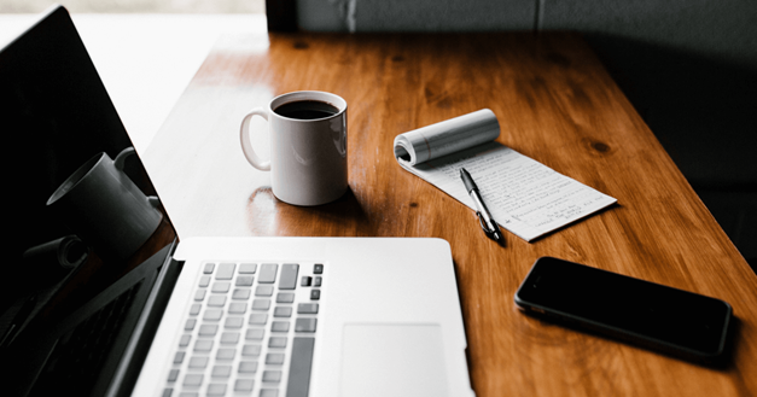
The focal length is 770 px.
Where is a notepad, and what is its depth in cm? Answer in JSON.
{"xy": [495, 176], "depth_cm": 70.5}
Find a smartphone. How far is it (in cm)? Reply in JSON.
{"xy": [627, 308], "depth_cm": 53.5}
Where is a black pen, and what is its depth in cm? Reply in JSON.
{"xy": [482, 209], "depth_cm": 64.6}
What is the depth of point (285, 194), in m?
0.662
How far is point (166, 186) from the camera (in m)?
0.688
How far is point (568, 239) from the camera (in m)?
0.620
